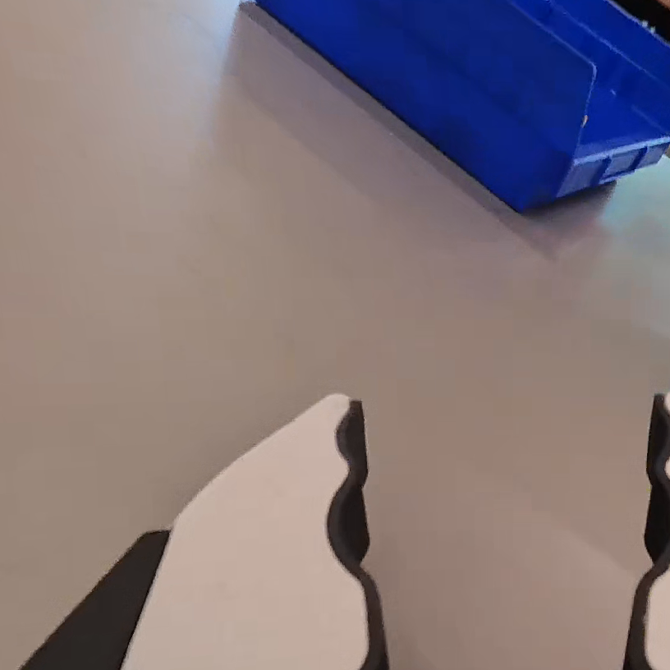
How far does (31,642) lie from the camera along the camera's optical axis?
0.575 ft

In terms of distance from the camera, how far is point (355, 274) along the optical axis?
33.5 cm

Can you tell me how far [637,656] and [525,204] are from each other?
0.406m

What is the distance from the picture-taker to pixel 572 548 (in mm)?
237

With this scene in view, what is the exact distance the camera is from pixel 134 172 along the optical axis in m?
0.341

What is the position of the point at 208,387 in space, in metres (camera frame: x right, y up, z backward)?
(-0.041, -0.020, -0.255)

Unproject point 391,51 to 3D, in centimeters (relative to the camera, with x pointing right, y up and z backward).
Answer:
(4.4, 18.2, -47.3)

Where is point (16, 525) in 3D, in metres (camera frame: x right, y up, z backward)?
(-0.081, -0.052, -0.199)

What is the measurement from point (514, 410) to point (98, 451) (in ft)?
0.538

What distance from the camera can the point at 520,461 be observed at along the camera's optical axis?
0.267m

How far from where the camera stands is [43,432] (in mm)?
224

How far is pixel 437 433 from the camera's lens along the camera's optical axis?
26.7 centimetres

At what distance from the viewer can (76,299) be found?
0.887 ft

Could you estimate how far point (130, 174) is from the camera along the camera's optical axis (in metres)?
0.339

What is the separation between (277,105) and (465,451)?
26.4cm
